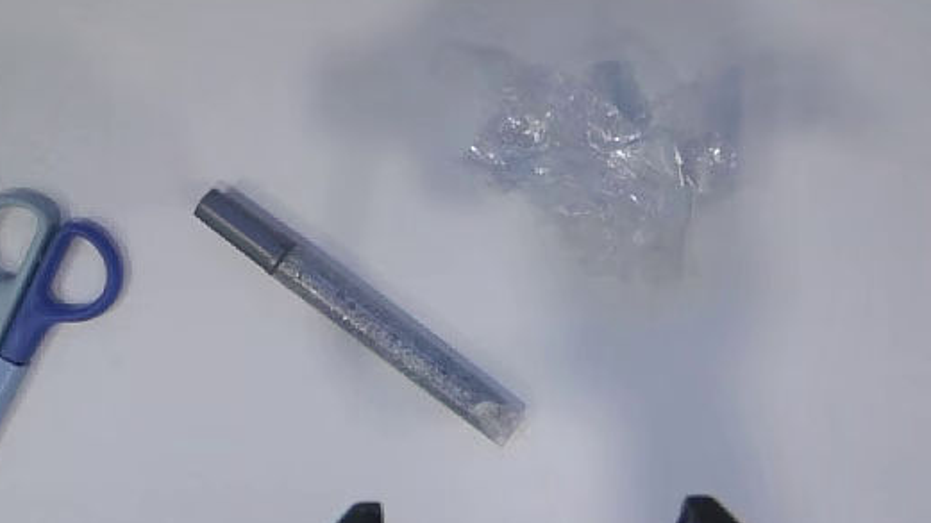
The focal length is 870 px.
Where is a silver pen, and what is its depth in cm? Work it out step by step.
Position in the image: (286, 257)
Opposite edges: (206, 196), (517, 427)
Size in the image = √((517 − 206)² + (427 − 196)²) = 387 px
Real size ≈ 13.0 cm
Depth = focal length × real size ÷ size in the image = 870 × 13.0 ÷ 387 = 29.2 cm
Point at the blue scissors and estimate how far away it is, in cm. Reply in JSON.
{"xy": [24, 304], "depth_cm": 30.4}
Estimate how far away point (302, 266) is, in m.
0.295
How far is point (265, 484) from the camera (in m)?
0.318
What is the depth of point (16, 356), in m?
0.306
